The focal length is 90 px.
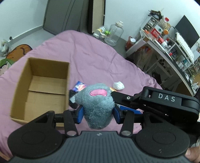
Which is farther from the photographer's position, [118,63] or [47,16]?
[47,16]

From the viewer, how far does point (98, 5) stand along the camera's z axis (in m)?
0.680

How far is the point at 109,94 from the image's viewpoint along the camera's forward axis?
13.4 cm

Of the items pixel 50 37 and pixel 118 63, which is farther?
pixel 50 37

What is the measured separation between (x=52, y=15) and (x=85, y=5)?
89.7 centimetres

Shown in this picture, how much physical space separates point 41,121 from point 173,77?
1477 millimetres

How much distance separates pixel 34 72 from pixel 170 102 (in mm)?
386

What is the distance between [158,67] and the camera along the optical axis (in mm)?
1054

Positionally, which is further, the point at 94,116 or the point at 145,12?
the point at 145,12

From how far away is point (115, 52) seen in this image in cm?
60.8

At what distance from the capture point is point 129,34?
37.05 inches

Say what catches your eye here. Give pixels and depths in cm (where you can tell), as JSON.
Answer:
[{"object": "pink bedspread", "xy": [87, 56], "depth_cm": 48.3}, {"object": "glass jar", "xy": [114, 34]}, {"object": "grey fuzzy plush", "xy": [97, 100], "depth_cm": 12.4}]

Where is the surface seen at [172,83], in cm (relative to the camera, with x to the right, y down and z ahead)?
(111.7, 0.0, 108.8)

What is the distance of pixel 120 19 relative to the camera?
85.1 centimetres

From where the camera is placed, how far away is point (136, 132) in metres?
0.331

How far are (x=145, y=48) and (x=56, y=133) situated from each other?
40.98 inches

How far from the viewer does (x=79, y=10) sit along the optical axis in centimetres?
89.5

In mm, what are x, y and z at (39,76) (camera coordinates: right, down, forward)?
(-233, -30, 309)
